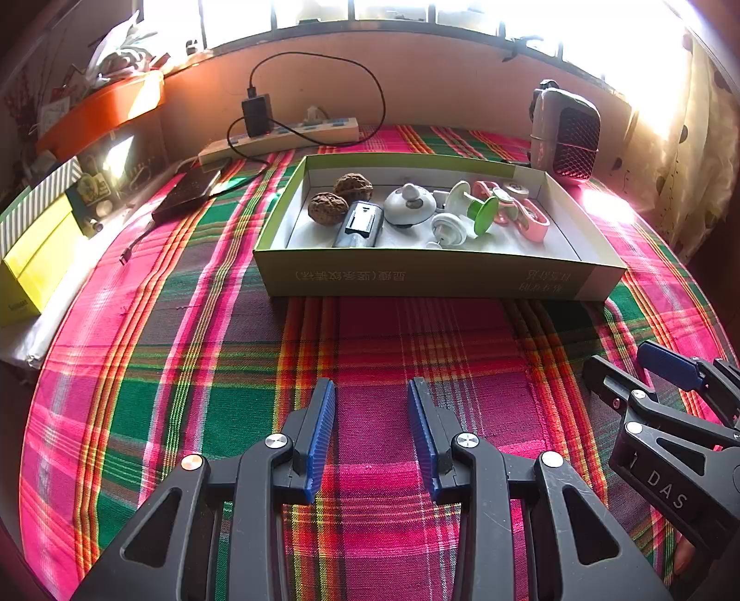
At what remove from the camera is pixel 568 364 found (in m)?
0.13

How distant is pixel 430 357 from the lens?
0.14 metres

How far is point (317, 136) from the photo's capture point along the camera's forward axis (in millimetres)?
351

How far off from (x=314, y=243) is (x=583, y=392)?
0.648 feet

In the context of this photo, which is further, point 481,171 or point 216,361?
point 481,171

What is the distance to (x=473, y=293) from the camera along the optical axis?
0.16 metres

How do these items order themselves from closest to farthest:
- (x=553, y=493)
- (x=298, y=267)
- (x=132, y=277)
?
(x=553, y=493) → (x=298, y=267) → (x=132, y=277)

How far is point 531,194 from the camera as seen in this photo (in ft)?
0.81

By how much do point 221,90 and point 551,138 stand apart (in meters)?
0.55

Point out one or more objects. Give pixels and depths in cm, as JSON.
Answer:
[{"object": "shallow green box", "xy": [435, 278], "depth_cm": 15.0}, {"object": "power strip", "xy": [282, 139], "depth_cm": 34.7}]

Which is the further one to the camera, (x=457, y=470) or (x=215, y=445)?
(x=215, y=445)

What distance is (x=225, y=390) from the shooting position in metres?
0.13

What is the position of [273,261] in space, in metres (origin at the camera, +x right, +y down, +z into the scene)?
(-0.051, -0.028, 0.144)

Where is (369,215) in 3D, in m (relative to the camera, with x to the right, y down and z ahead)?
(0.000, -0.065, 0.181)

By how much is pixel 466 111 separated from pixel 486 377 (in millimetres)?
527

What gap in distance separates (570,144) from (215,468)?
42.9 centimetres

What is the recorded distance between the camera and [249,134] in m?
0.35

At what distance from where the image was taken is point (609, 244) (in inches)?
5.91
